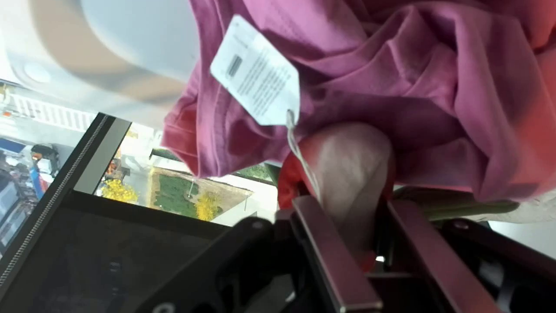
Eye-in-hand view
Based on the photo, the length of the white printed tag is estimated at 4.9 cm.
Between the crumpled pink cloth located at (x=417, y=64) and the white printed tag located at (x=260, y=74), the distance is 6.5 cm.
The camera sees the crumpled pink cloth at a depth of 12.7 cm.
